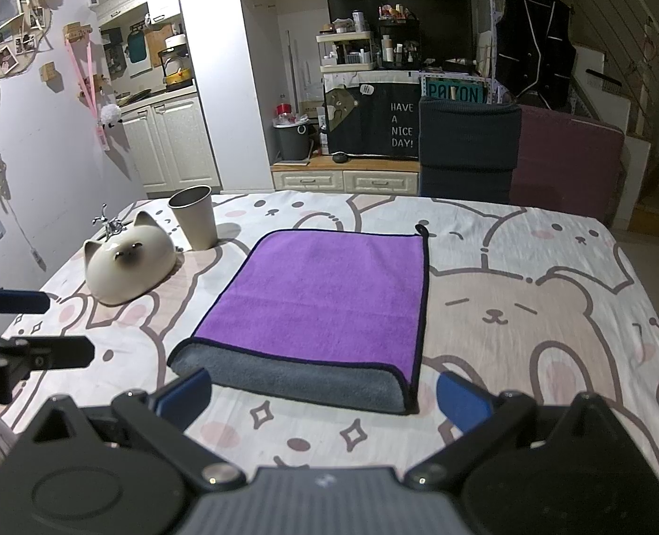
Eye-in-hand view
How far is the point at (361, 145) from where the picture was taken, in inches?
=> ~86.7in
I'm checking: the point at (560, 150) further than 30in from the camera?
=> Yes
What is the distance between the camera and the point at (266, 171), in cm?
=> ~239.6cm
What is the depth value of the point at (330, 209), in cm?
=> ~69.6cm
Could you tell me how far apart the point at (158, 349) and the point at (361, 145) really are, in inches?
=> ~80.3in
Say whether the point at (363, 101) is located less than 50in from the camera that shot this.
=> No
